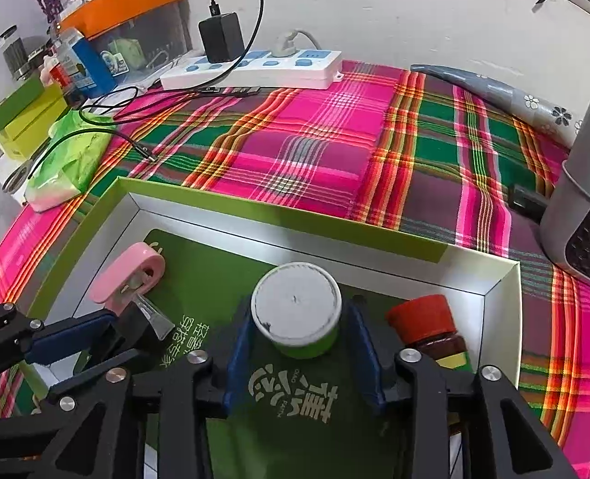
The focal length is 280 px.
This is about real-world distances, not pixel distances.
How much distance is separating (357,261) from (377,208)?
0.05 m

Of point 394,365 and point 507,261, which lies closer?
point 394,365

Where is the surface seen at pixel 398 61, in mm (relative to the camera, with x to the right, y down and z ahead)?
(182, -313, 394)

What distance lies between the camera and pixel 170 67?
45.1cm

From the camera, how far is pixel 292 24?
1.349ft

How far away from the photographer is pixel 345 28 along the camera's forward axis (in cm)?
38.5

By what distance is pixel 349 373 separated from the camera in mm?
113

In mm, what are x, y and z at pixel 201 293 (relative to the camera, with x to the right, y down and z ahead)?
(-51, 29, 145)

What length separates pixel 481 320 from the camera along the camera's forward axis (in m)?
0.12

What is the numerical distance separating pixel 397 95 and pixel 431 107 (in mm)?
39

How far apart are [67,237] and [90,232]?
8.1 cm

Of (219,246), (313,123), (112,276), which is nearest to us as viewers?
(112,276)

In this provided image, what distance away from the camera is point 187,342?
12.9 centimetres

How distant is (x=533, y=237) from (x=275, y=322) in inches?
6.85

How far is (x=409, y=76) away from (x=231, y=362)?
0.36 meters

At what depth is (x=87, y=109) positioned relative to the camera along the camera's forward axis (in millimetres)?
367

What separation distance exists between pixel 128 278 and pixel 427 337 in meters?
0.15

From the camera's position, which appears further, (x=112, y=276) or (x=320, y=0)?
(x=320, y=0)

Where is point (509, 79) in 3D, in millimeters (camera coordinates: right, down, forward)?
(369, -274, 314)

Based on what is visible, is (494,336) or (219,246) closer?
(494,336)

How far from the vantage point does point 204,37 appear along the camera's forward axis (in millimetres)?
278

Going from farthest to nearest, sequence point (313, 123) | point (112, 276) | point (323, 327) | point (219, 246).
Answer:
point (313, 123) > point (219, 246) > point (112, 276) > point (323, 327)

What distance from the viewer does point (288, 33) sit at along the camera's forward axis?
28.0cm
